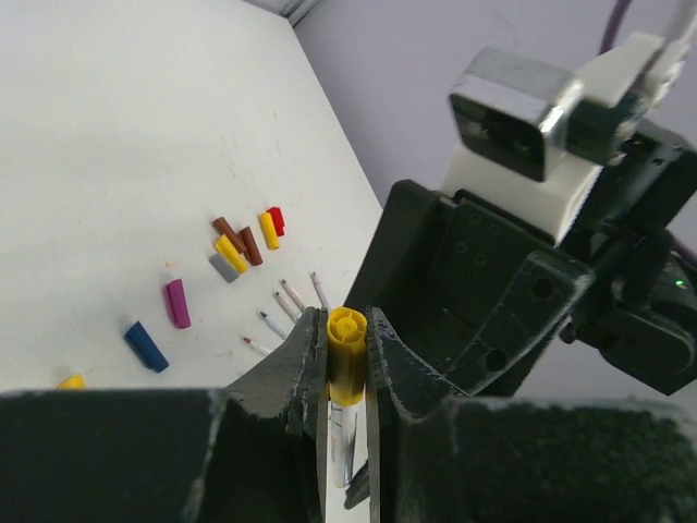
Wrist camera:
When the point at (40,82) and the point at (256,491) are compared by distance to the camera, the closer is the point at (256,491).
In camera coordinates, the point at (643,472) has a depth of 3.0cm.
Of the point at (362,238) and the point at (635,349), the shallower in depth is the point at (635,349).
Checking the point at (633,363) against the point at (623,74), the one with less depth is the point at (623,74).
